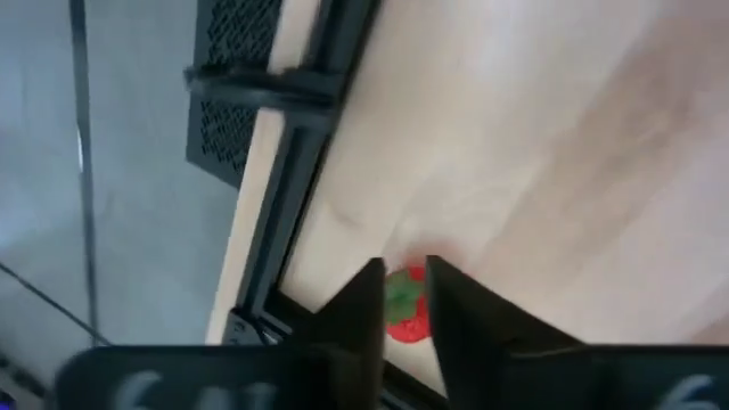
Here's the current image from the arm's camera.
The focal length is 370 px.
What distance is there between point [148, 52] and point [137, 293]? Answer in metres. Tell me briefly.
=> Straight-line distance, point [148, 52] to point [137, 293]: 1.25 metres.
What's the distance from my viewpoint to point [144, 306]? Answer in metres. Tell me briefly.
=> The estimated depth of point [144, 306] from the camera is 1.91 metres.
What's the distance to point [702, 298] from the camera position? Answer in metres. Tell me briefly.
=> Seen from the camera, point [702, 298] lies at a depth of 0.16 metres.
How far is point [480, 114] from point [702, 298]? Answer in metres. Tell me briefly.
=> The distance separating point [480, 114] and point [702, 298] is roughly 0.12 metres.
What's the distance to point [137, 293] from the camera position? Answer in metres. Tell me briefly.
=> Relative to the camera, point [137, 293] sits at a depth of 1.89 metres.
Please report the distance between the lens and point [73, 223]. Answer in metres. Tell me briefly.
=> Point [73, 223] has a depth from the camera of 1.88 metres.
